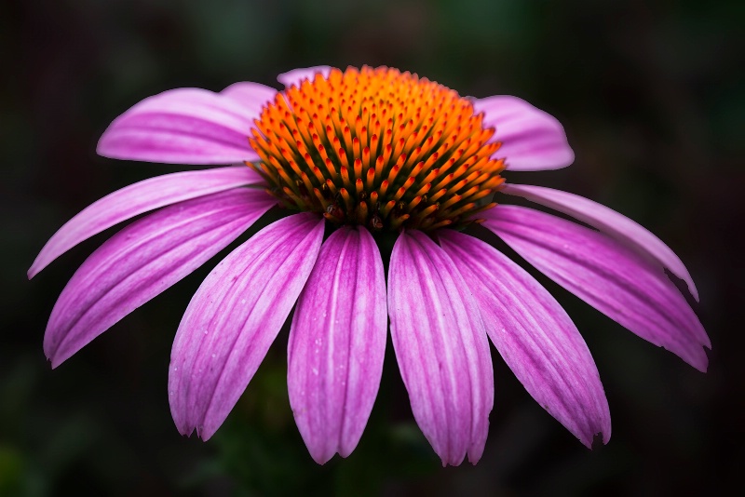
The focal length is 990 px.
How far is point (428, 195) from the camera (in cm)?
13.3
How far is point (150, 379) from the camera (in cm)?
18.2
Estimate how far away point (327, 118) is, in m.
0.136
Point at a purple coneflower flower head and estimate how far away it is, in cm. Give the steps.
Position in the image: (336, 258)
Opposite edges: (75, 216), (695, 295)
Span in pixels = sqrt((695 - 75)^2 + (295 - 216)^2) = 625 px
Real span: about 8.0 cm
Depth = focal length * real span / span in pixels = 990 * 8.0 / 625 = 12.7 cm
